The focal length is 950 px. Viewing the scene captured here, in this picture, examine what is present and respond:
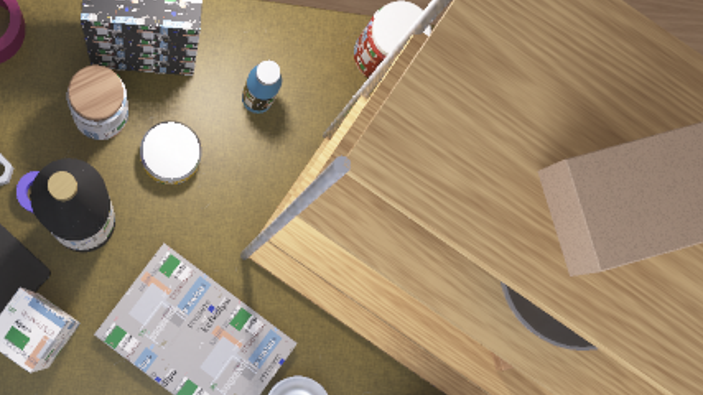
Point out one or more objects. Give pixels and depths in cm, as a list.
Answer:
- bottle (262, 88): 125.0 cm

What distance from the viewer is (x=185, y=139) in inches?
50.93

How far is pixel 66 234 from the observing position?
1055 mm

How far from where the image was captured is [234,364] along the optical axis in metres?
1.282

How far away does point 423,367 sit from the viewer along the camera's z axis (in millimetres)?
1336

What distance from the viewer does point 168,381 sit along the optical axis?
4.135 feet

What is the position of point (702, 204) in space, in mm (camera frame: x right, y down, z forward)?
(217, 6, 641)

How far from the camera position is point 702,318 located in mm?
679

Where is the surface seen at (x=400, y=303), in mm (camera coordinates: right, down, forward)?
(54, 122, 1108)

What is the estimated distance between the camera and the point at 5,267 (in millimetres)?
1241

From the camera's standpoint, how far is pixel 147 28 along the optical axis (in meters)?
1.147
